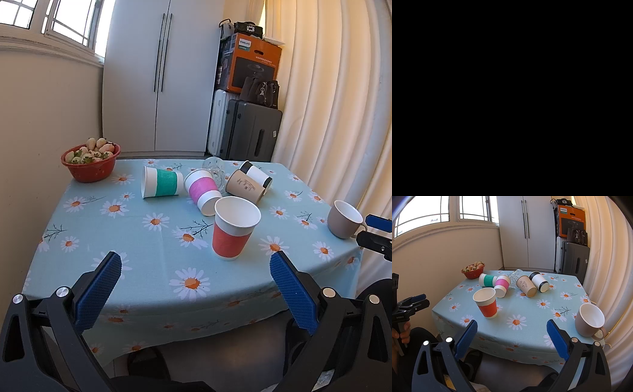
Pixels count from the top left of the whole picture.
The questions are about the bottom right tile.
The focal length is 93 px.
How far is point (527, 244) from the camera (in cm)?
147.4
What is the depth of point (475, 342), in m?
0.36
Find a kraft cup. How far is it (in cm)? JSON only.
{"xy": [527, 286], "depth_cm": 37.8}
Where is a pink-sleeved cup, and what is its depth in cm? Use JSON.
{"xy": [502, 285], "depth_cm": 39.2}
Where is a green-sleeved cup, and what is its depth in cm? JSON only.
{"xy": [487, 280], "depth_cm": 46.5}
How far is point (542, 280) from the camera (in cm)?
39.7
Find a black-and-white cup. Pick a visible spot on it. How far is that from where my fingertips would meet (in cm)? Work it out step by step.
Where the fingertips would meet: pixel (512, 321), depth ≈ 12.9 cm
Black-and-white cup: pixel (539, 281), depth ≈ 39.8 cm
Forward = object depth - fingertip depth = 39.8 - 12.9 = 26.9 cm
Right of the fingertips ≈ 12.6 cm
Down from the fingertips ≈ -10.1 cm
Straight-line distance = √(forward² + right² + down²) = √(26.9² + 12.6² + (-10.1)²) = 31.4 cm
